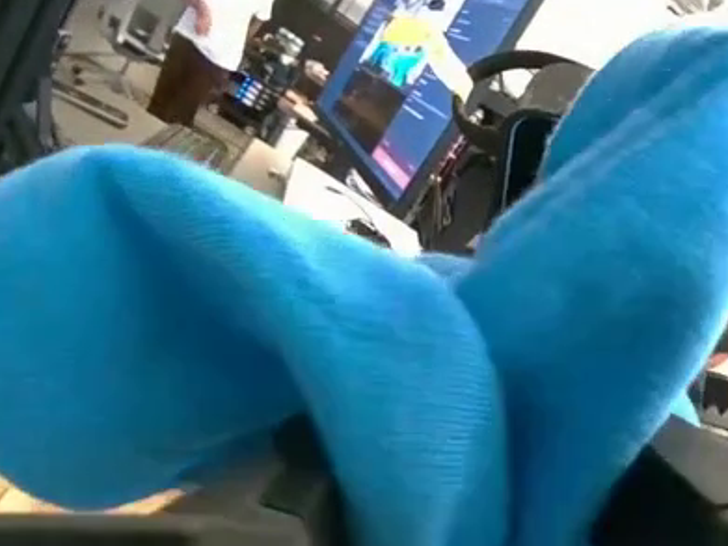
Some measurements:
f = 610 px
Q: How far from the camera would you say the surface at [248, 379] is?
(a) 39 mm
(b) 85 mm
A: (b)
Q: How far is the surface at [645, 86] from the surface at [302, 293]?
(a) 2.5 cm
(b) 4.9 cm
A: (b)
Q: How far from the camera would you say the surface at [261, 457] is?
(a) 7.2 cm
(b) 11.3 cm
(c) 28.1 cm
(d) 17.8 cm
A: (a)
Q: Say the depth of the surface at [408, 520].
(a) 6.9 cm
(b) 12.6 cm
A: (a)
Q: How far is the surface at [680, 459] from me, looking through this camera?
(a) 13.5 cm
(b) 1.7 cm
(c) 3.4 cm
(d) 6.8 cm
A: (d)
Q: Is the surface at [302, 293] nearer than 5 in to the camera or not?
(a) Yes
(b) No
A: (a)
